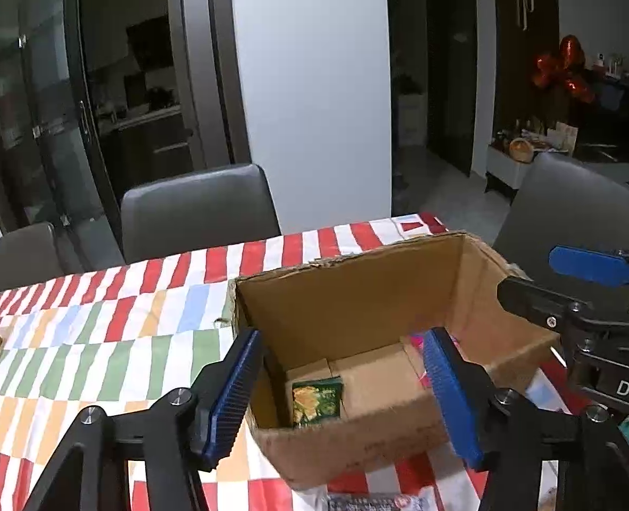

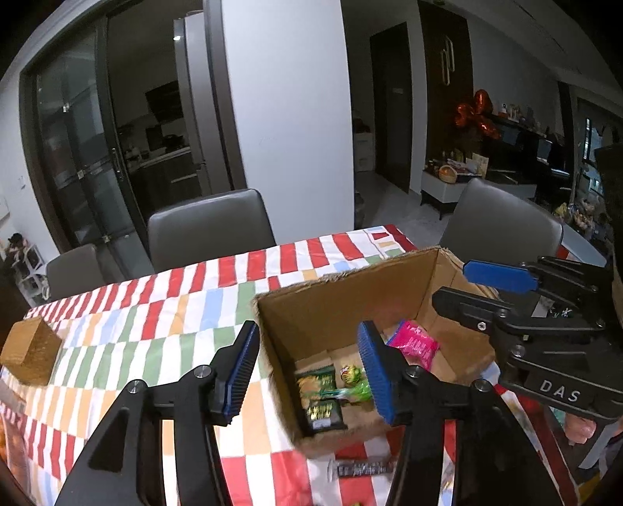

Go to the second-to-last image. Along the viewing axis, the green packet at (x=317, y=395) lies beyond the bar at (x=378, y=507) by 9.9 cm.
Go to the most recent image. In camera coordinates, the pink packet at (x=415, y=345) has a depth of 28.2 cm.
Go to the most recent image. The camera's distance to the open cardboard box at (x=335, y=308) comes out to 26.5 cm.
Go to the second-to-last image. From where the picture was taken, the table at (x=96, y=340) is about 42.9 cm away.
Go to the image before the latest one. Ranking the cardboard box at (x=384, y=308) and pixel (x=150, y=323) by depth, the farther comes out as pixel (x=150, y=323).
